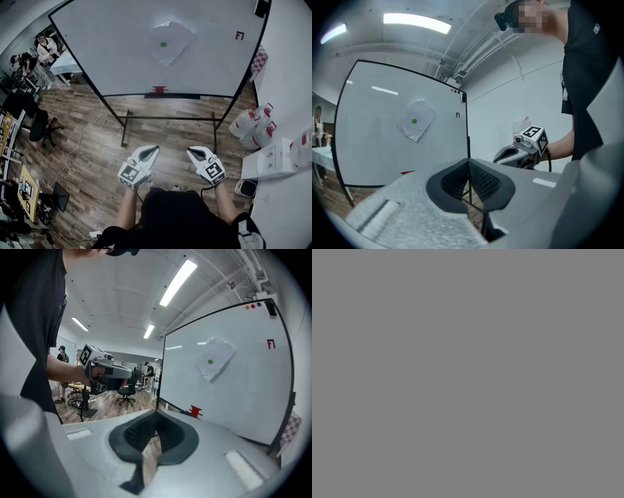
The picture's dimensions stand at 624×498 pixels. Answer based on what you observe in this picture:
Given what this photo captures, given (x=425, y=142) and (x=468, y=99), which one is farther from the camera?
(x=468, y=99)

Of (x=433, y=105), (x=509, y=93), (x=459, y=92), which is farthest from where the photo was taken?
(x=509, y=93)

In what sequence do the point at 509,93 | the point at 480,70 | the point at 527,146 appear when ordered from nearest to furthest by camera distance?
1. the point at 527,146
2. the point at 509,93
3. the point at 480,70

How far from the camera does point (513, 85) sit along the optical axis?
4.044ft

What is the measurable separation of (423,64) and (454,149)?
10.067 ft

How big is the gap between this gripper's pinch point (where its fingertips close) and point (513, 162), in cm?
13.9

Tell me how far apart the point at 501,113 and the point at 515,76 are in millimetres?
850

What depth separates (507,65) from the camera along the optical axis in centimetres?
131.4

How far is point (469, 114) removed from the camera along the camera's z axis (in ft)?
7.336

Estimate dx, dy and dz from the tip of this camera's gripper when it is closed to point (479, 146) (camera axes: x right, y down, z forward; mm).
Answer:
(282, 554, 1738)

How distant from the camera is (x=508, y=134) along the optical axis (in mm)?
1296

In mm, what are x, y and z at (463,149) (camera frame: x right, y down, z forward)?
(-57, 304, 821)

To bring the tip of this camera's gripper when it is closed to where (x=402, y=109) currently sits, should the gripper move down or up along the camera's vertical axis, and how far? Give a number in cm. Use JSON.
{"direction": "up", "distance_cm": 15.8}

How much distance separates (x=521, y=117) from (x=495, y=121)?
564mm

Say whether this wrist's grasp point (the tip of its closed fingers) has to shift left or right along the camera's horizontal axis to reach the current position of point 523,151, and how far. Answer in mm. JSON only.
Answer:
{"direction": "right", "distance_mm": 154}

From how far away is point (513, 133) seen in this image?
1.044 meters

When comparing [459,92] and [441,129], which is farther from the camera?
[459,92]

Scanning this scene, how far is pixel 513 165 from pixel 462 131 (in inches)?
28.14

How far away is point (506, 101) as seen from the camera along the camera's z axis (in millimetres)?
1363

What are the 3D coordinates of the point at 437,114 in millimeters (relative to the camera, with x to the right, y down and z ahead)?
(-286, -86, 641)

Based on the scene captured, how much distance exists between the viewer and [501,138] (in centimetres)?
141.5

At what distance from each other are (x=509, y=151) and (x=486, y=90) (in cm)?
186.9

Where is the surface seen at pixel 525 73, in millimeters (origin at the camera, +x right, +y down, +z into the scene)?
(1095, -960, 1023)

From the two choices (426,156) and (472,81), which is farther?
(472,81)

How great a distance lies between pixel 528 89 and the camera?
1011 mm

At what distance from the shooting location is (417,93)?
519mm

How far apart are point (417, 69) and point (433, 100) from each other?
290.0cm
